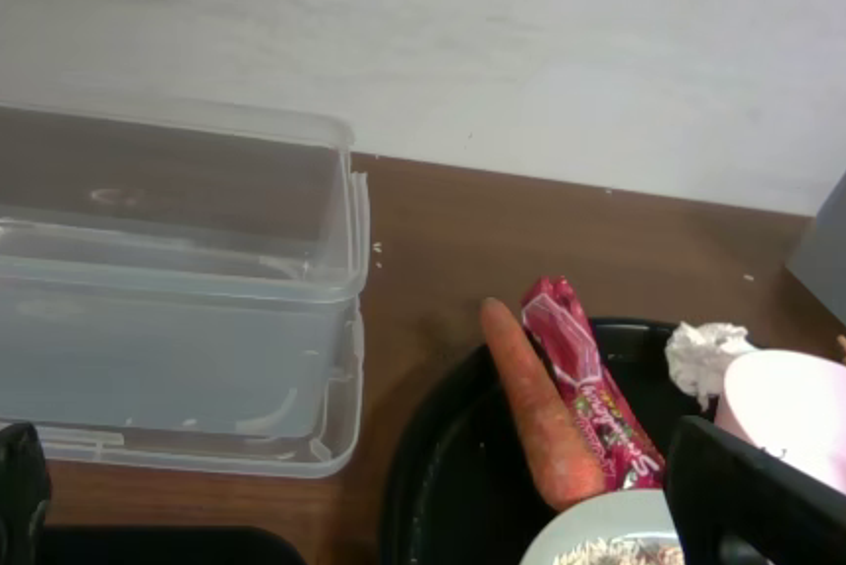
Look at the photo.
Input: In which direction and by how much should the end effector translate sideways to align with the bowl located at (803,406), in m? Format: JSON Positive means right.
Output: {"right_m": 0.245}
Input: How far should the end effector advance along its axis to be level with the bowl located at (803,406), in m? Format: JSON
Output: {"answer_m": 0.201}
